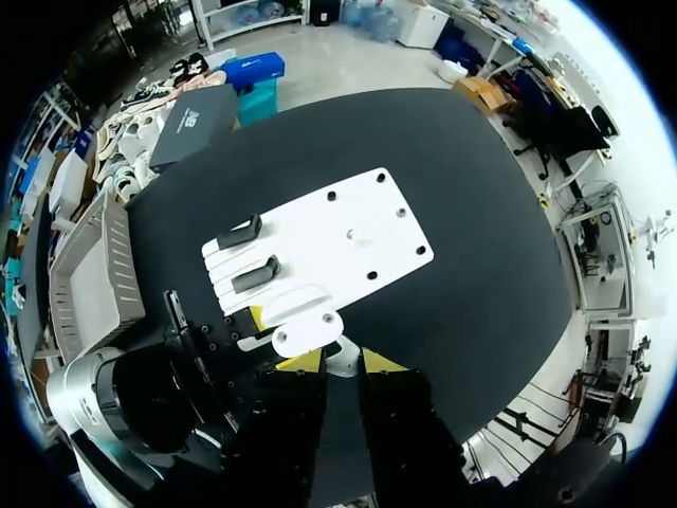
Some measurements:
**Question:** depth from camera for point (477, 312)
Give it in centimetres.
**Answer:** ~30.9 cm

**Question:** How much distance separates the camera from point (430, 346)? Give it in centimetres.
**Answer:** ~29.4 cm

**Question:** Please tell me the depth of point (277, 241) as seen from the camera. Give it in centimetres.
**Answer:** ~28.4 cm

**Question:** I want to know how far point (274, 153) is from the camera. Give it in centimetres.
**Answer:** ~31.2 cm

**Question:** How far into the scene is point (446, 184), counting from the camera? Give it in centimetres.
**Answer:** ~33.5 cm

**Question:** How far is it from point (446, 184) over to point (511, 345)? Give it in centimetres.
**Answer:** ~31.9 cm

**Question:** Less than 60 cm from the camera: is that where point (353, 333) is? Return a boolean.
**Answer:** true

